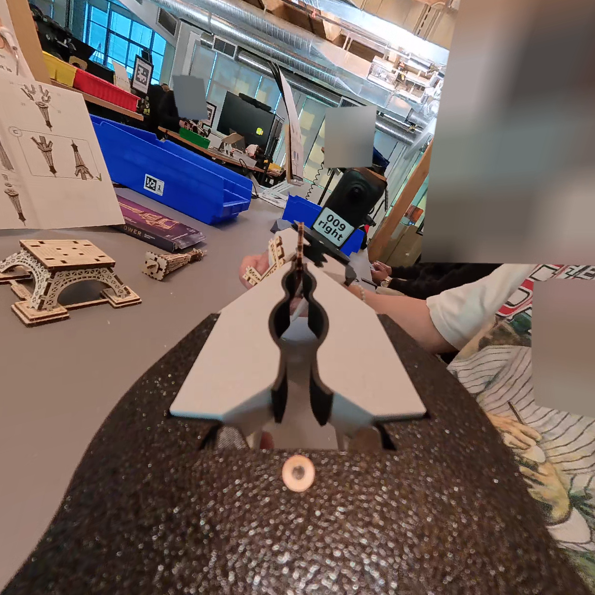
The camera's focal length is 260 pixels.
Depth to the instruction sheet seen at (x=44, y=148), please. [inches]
11.7 in.
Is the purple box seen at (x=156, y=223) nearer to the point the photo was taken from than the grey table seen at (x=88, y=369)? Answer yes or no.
No.
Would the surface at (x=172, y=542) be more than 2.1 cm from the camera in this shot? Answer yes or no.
Yes.
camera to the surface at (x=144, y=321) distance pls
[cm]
24.3 cm.
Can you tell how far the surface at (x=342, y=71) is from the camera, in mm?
4867 mm.
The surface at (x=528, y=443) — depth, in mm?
220 mm.
